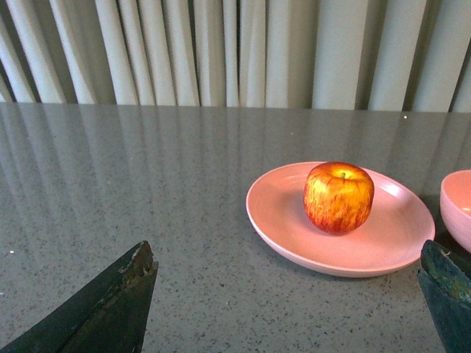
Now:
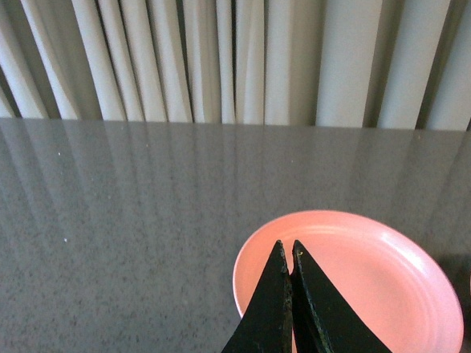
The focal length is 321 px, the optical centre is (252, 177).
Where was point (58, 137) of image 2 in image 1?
[78, 118]
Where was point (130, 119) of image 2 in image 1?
[142, 103]
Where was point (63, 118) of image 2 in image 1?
[80, 102]
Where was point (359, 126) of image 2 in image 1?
[352, 108]
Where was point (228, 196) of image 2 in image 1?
[236, 158]
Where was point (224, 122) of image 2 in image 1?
[228, 105]
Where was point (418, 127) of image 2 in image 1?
[404, 110]
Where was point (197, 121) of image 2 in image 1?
[204, 105]
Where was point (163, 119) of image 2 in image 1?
[172, 103]
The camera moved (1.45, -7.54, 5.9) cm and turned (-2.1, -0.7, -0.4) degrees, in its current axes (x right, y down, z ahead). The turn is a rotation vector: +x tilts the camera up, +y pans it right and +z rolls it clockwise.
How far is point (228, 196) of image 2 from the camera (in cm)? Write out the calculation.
Same point in image 1: (236, 158)
Lens distortion: small
Without the rotation = (236, 158) rotated by (2.1, 0.7, 0.4) degrees = (240, 146)
Parallax in y = 146 - 196 = -50 px
Pixels from centre = 146 - 177 = -31 px
Depth = (focal length × move down - pixels from centre × move ahead) / parallax = (321 × (-7.54) - (-31) × 5.9) / (-50) = (-2420.34 - (-182.9)) / (-50) = -2237.44 / (-50) = 44.7 cm
